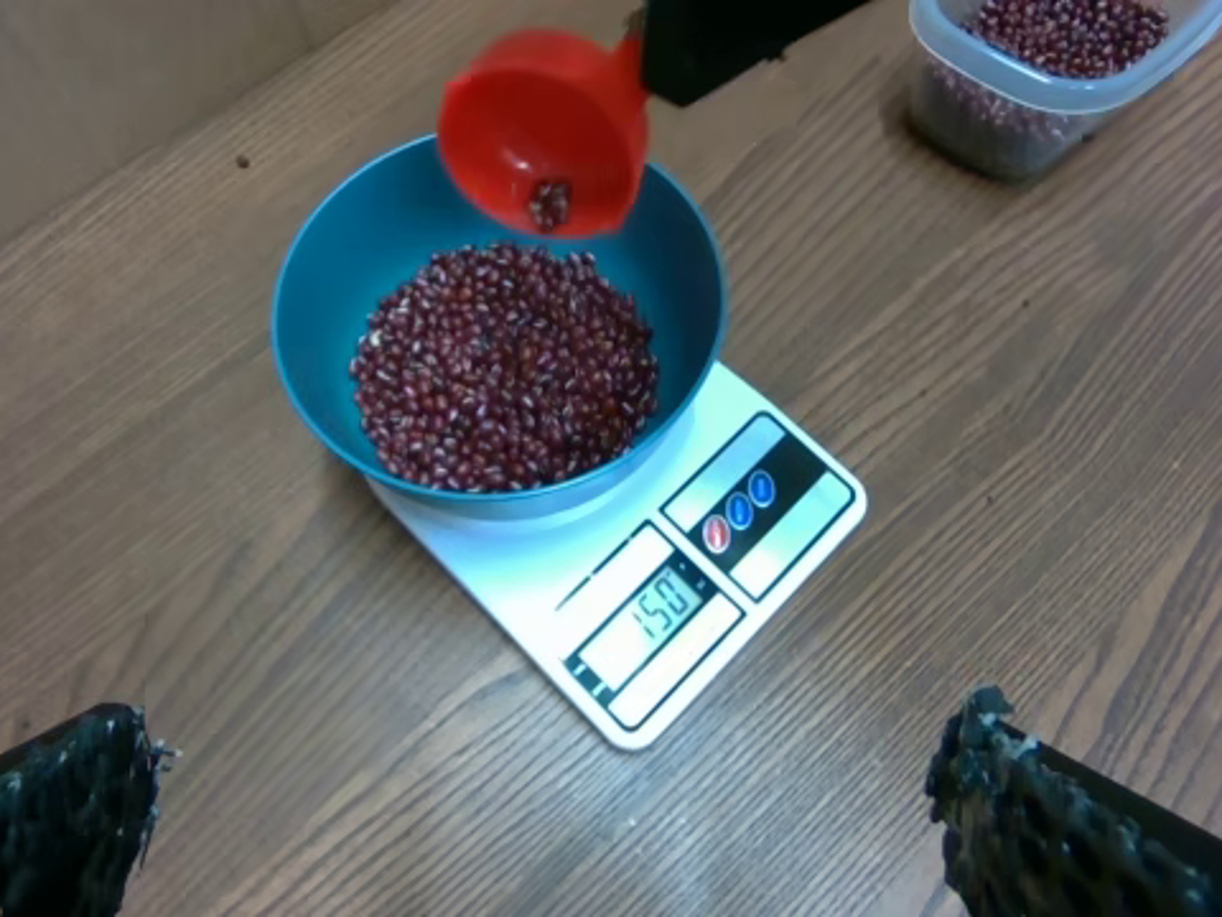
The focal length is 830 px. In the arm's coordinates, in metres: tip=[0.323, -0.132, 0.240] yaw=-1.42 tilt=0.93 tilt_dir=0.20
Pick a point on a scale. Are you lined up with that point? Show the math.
Scale: at (731, 546)
Where the gripper would land if lowered vertically: (594, 842)
Gap right in the image ~ 0.058 m
Gap up in the image ~ 0.111 m
Image right, in the arm's axes = (cos(yaw), sin(yaw)) = (cos(-1.42), sin(-1.42)) = (0.150, -0.989)
Image up, in the arm's axes = (-sin(yaw), cos(yaw)) = (0.989, 0.150)
Move = gap right * image right + gap up * image up = 0.058 * (0.150, -0.989) + 0.111 * (0.989, 0.150) = (0.118, -0.041) m
Target = tip + move = (0.323, -0.132) + (0.118, -0.041) = (0.441, -0.173) m
Distance to move = sqrt(0.118**2 + (-0.041)**2) = 0.125 m
Lined up (within 0.02 m)? 0.125 >= 0.02, so no
